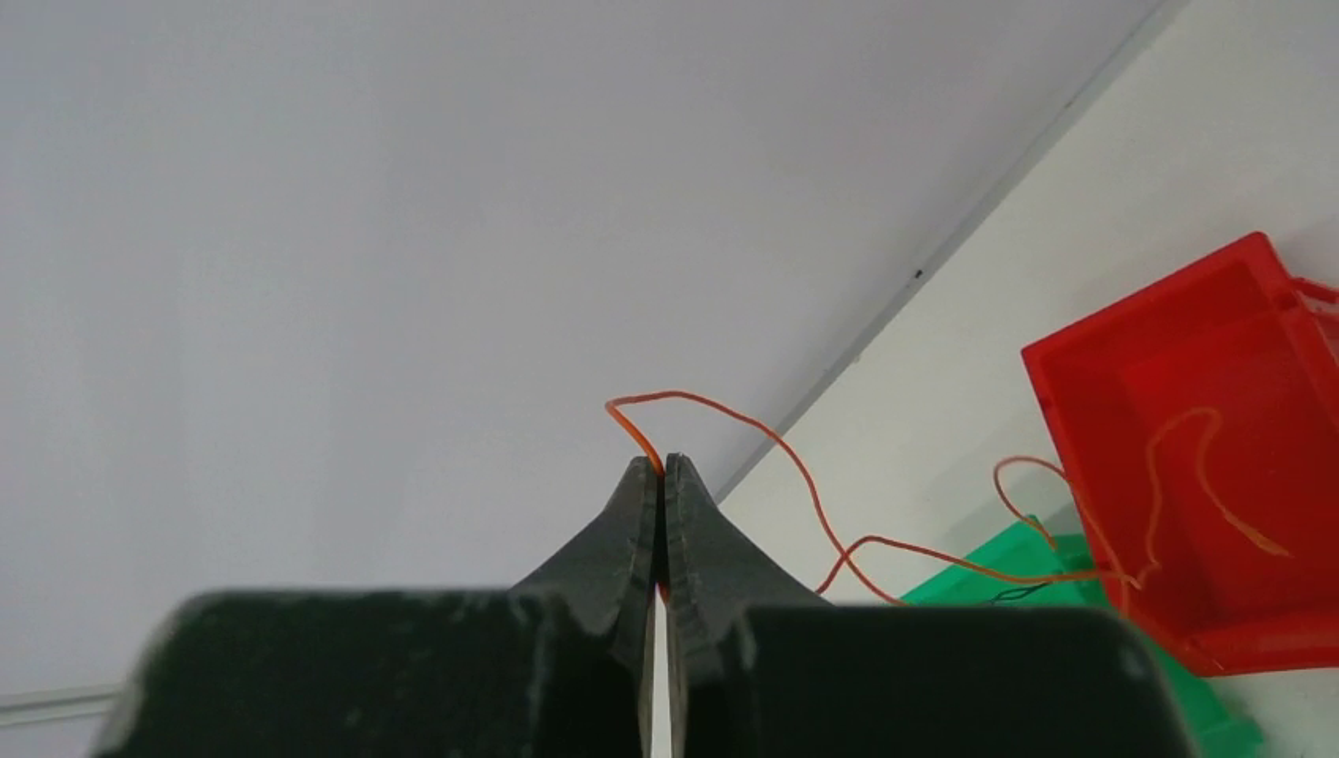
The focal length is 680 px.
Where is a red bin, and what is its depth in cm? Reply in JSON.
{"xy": [1188, 382], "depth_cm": 37.4}
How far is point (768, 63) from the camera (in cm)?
39.8
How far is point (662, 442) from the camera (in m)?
0.678
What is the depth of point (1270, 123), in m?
0.354
